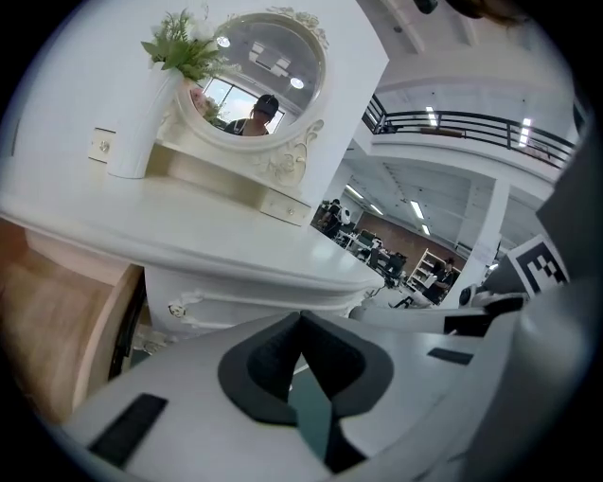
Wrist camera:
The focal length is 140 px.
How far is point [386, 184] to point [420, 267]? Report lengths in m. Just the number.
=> 3.749
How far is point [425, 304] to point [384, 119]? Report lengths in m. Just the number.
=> 3.954
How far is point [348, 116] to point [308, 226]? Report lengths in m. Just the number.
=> 0.559
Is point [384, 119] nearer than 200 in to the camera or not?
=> Yes.
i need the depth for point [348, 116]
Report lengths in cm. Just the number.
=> 52.2
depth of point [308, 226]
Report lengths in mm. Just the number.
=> 581
